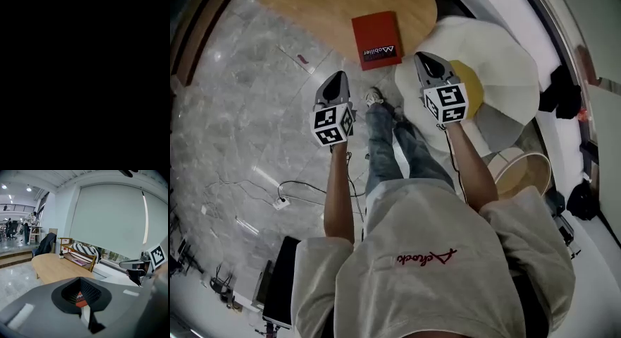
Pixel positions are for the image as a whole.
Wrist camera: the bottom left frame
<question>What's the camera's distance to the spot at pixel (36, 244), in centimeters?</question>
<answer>~155.9 cm</answer>
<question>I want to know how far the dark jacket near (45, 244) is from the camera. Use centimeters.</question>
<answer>~87.3 cm</answer>
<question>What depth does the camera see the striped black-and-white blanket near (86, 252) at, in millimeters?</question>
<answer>~635 mm</answer>
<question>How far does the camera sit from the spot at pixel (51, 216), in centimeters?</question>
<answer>~133.8 cm</answer>
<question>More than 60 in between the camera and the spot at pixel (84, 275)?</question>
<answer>no</answer>
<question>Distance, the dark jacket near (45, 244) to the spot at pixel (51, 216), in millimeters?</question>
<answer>~1322 mm</answer>
